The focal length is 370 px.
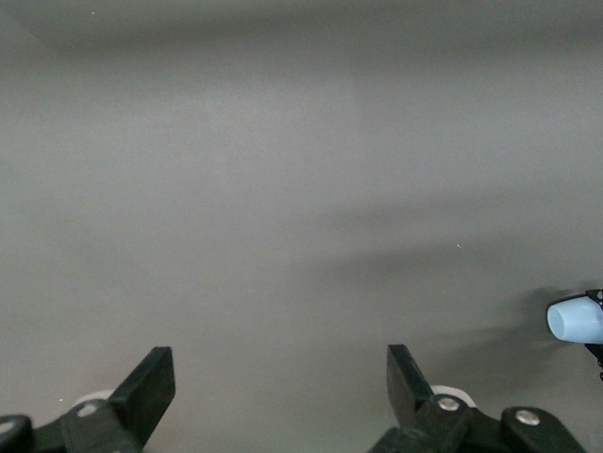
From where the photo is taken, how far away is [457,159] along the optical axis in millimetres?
538

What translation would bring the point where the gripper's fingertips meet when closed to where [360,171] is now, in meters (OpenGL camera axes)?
(0.093, 0.150, -0.378)

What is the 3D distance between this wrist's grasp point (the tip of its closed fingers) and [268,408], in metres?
0.536

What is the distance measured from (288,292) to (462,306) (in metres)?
0.282

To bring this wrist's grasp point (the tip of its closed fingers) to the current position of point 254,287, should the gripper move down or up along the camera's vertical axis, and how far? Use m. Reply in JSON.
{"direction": "down", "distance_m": 0.028}

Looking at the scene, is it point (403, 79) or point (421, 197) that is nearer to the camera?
point (403, 79)

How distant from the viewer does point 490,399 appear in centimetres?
63.0

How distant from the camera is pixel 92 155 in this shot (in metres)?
0.537

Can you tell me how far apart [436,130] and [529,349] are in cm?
39.9

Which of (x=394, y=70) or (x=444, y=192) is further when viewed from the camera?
(x=444, y=192)

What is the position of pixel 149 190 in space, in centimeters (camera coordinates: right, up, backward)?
(-23.4, 6.1, -55.0)

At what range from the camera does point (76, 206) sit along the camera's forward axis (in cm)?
55.5

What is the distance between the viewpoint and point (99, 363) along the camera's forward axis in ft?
2.024

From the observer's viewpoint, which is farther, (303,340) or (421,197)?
(303,340)

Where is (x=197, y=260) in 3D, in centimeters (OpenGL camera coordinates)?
(-16.9, -4.8, -57.5)

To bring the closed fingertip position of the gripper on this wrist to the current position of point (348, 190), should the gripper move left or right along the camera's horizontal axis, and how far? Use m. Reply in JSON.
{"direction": "right", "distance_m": 0.076}

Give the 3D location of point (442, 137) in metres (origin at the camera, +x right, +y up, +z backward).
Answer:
(0.201, 0.136, -0.530)

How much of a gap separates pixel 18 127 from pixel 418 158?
0.588m

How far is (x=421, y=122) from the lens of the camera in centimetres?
52.6

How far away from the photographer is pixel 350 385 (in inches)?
24.60

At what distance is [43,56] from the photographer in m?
0.506

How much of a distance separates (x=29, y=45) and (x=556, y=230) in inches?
32.10

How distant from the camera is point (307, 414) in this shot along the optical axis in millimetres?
639

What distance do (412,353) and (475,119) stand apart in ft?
1.253

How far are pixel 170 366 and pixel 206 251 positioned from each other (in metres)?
0.435
